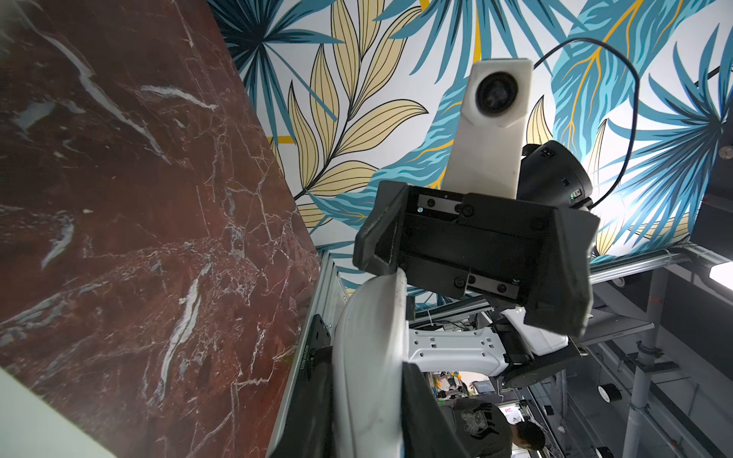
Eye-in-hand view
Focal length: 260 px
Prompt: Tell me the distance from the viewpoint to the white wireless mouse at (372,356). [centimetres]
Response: 8.5

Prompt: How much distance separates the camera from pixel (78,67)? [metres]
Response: 0.212

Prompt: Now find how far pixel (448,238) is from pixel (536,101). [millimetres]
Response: 545

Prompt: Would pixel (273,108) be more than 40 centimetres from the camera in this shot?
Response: yes

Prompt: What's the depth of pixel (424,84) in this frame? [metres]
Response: 0.540

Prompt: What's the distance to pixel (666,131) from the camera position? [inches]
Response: 22.1

